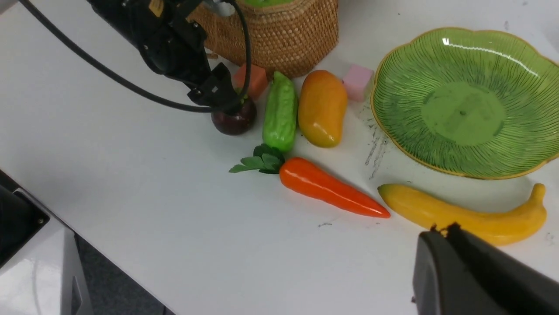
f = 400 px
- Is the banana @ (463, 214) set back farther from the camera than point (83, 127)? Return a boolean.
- False
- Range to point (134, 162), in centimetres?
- Close to 58.0 centimetres.
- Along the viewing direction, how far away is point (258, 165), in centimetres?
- Maybe 49.6 centimetres.
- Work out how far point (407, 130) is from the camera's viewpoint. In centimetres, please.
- 54.1 centimetres from the camera.
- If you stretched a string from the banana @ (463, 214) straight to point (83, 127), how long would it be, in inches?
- About 22.2 inches, straight-line.
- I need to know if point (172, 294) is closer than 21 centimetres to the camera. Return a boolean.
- False
